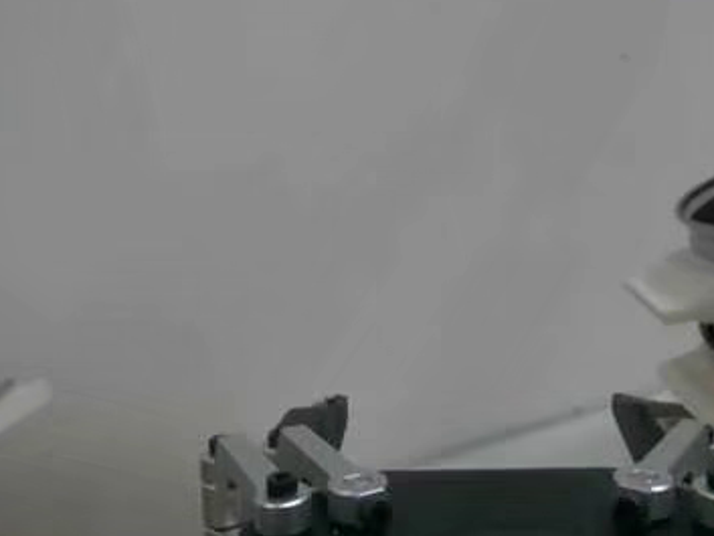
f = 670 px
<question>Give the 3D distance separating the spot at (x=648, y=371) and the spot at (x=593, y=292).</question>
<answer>10.0 cm.</answer>
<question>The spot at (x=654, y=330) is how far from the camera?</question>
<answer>62.3 cm.</answer>
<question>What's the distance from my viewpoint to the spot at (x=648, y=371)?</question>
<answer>63.3 cm.</answer>
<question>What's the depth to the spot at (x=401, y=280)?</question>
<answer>65.0 cm.</answer>
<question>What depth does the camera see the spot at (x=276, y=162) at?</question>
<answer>64.5 cm.</answer>
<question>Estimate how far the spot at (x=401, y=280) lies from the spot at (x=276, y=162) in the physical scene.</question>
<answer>16.4 cm.</answer>
